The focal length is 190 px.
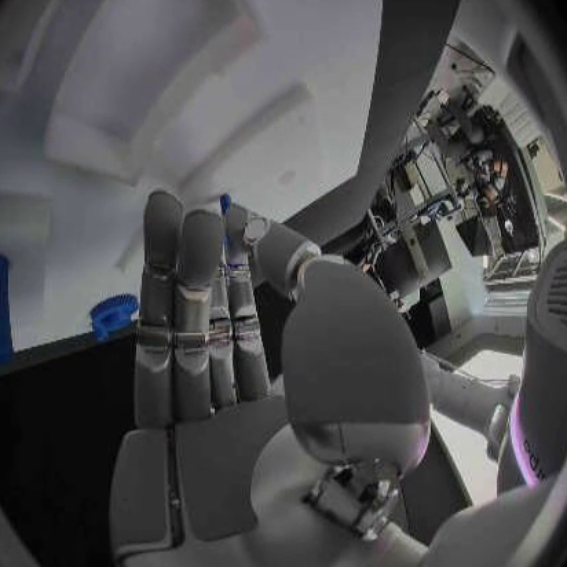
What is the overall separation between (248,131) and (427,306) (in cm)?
362.7

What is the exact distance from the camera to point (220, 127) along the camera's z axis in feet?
0.254

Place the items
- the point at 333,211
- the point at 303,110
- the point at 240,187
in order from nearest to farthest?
the point at 303,110, the point at 240,187, the point at 333,211

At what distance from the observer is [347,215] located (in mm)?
424

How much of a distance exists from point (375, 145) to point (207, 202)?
0.602ft

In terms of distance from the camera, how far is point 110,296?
0.486ft

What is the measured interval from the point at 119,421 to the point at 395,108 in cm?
79.2

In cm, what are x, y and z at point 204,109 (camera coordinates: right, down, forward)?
(-3.4, -6.3, 6.4)

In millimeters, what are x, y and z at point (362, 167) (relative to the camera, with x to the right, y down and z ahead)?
(105, -122, 215)

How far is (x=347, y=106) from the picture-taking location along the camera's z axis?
10.3cm

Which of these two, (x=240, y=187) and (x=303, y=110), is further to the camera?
(x=240, y=187)

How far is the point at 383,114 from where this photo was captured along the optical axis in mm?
129

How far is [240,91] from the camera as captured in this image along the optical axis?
66mm

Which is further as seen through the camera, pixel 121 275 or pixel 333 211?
pixel 333 211

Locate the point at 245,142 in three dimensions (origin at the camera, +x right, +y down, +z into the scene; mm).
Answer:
(-21, -66, 94)

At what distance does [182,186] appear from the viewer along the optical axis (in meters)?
0.097

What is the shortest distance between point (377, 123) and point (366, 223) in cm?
135.1

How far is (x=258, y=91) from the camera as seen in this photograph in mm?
70

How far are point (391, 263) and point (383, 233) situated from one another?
0.170 m

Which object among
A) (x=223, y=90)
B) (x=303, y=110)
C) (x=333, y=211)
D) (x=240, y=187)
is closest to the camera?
(x=223, y=90)

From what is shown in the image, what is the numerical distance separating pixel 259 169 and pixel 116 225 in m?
0.102

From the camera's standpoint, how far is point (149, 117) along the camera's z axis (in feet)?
0.169
